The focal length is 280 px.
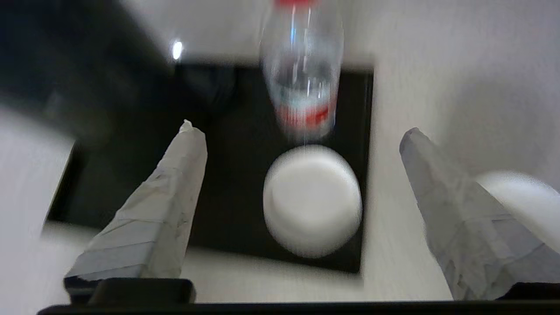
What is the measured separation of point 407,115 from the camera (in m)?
0.325

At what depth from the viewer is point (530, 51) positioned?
0.331 m

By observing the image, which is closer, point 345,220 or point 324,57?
point 324,57

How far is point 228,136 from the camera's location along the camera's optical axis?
1.137ft

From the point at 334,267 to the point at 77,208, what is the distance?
0.304m

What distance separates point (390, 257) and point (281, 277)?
4.43 inches

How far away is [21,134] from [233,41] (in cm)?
29.0

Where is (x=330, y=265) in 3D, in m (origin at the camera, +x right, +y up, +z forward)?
(0.050, -0.109, 0.294)

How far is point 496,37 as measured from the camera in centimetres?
34.2

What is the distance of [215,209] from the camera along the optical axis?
0.325 metres

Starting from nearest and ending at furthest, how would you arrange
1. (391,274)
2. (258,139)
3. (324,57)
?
1. (324,57)
2. (391,274)
3. (258,139)

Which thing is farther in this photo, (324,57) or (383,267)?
(383,267)

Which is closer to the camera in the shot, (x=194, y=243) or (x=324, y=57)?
(x=324, y=57)

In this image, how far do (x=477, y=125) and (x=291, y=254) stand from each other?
9.73 inches

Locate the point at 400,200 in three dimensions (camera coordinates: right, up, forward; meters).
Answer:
(0.125, -0.043, 0.301)

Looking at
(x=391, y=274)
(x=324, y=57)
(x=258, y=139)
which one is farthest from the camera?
(x=258, y=139)

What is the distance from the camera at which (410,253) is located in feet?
0.928

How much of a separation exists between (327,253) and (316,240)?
0.062ft

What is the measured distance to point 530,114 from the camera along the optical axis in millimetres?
310

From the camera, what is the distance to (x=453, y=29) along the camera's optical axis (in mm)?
352

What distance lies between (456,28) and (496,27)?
0.045 metres

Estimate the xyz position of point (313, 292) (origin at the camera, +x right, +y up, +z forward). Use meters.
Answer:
(0.032, -0.135, 0.288)

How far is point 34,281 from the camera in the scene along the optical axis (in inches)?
11.53
